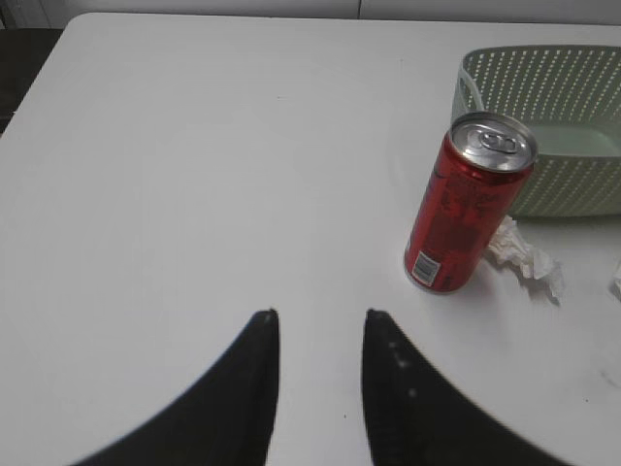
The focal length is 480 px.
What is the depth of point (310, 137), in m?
0.485
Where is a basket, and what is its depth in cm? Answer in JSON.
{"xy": [543, 126], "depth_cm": 49.2}
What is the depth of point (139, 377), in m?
0.329
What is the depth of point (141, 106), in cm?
51.5
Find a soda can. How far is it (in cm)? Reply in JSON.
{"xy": [467, 215], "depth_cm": 30.1}
